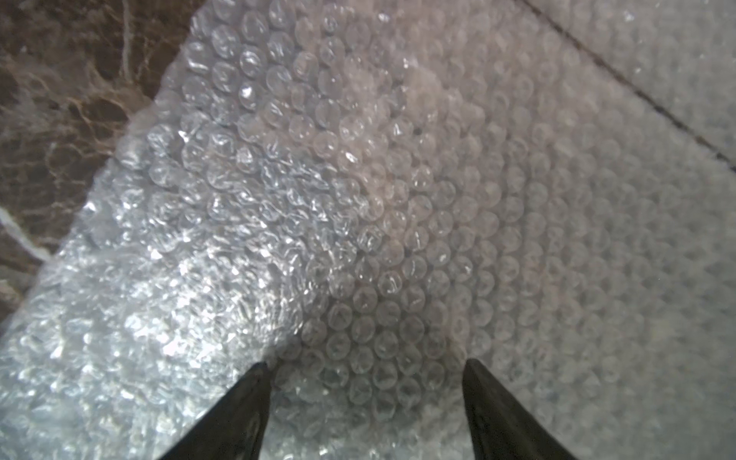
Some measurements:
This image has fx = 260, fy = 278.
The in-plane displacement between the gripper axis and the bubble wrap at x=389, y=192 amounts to one centimetre to the right and five centimetres up.
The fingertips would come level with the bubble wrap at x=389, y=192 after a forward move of three centimetres.
